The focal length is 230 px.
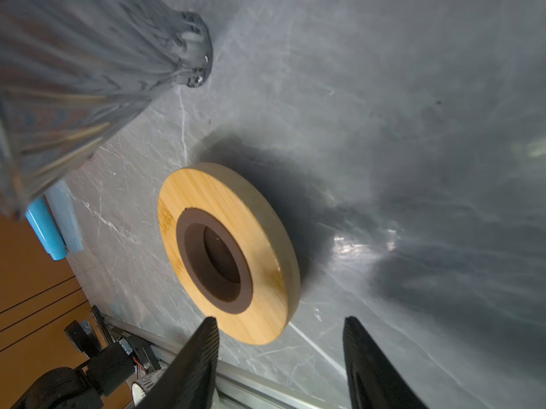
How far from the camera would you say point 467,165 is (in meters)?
0.068

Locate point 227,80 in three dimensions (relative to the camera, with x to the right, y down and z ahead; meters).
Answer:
(-0.022, -0.058, 0.114)

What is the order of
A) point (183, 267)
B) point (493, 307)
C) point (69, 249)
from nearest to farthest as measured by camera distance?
1. point (493, 307)
2. point (183, 267)
3. point (69, 249)

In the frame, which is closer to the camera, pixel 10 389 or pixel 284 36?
pixel 284 36

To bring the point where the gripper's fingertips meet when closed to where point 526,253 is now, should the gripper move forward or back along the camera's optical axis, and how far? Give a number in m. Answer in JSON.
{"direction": "back", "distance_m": 0.029}

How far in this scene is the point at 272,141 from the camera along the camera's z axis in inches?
4.33

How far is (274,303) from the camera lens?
0.108 metres

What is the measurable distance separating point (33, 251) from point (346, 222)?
826 mm

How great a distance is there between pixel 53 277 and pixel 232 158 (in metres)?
0.773

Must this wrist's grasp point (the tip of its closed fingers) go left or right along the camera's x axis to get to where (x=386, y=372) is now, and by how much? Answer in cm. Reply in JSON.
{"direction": "right", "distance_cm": 2.9}

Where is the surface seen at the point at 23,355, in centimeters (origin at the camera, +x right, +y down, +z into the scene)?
(-58.7, 33.4, 58.2)

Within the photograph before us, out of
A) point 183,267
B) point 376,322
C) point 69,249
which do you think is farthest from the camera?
point 69,249

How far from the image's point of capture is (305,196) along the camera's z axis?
0.109 metres

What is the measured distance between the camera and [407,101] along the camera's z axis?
0.237ft

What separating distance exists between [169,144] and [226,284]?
97 mm

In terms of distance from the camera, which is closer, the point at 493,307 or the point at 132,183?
the point at 493,307

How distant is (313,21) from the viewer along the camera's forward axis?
8.1 cm

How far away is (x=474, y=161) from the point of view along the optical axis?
0.220 ft

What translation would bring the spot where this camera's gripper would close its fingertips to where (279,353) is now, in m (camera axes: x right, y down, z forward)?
(0.002, 0.052, 0.072)

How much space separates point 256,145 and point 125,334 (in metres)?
0.509

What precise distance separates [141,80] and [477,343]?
155 mm

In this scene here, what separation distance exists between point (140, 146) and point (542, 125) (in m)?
0.221

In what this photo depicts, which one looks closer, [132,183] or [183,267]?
[183,267]

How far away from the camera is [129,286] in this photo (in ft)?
1.142

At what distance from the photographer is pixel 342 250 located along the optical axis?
0.350 feet

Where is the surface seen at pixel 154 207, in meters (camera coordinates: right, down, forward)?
(-0.104, 0.002, 0.209)

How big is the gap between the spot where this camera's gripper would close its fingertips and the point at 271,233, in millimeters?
37
